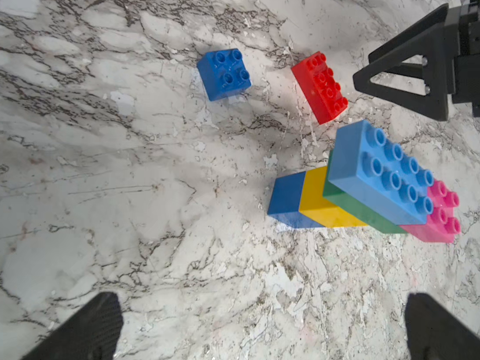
1. Where would you grab the red lego brick at [320, 87], its left or right side, to pull it out toward the nearest side edge of the image?
right
2. Suppose the small dark blue brick at [223, 75] is pushed on its left side, camera view. Does it slide toward the red lego brick at [320, 87]?
yes
